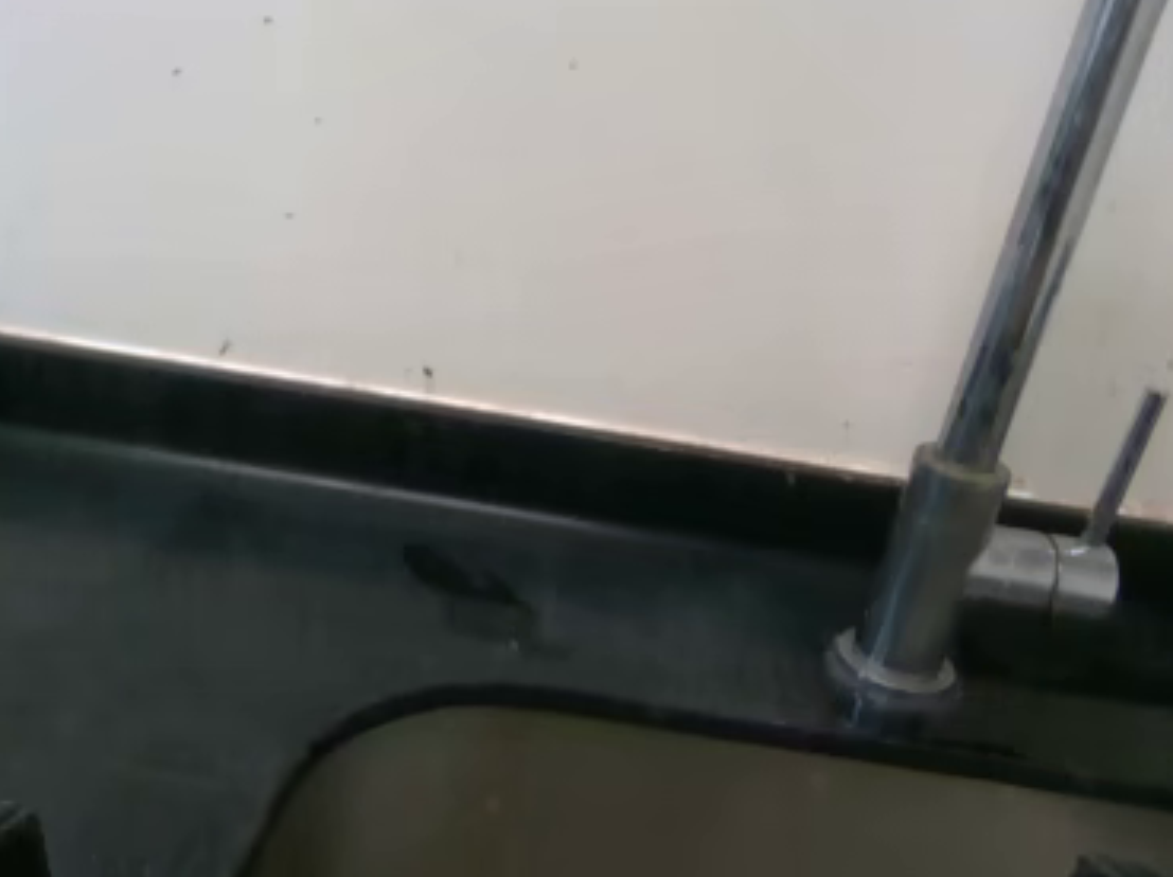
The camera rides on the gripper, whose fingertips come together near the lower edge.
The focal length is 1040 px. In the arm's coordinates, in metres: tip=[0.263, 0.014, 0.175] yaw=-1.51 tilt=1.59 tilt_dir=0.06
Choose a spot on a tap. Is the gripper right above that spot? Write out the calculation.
Tap: at (955, 557)
Going straight down, the gripper lands: below the image
Gap right in the image: about 0.160 m
Gap up in the image: about 0.271 m
Image right, in the arm's axes = (cos(yaw), sin(yaw)) = (cos(-1.51), sin(-1.51)) = (0.061, -0.998)
Image up, in the arm's axes = (-sin(yaw), cos(yaw)) = (0.998, 0.061)
Move = gap right * image right + gap up * image up = 0.160 * (0.061, -0.998) + 0.271 * (0.998, 0.061) = (0.280, -0.143) m
Target = tip + move = (0.263, 0.014) + (0.280, -0.143) = (0.543, -0.129) m
Distance to move = sqrt(0.280^2 + (-0.143)^2) = 0.314 m
Lined up (within 0.02 m)? 0.314 >= 0.02, so no
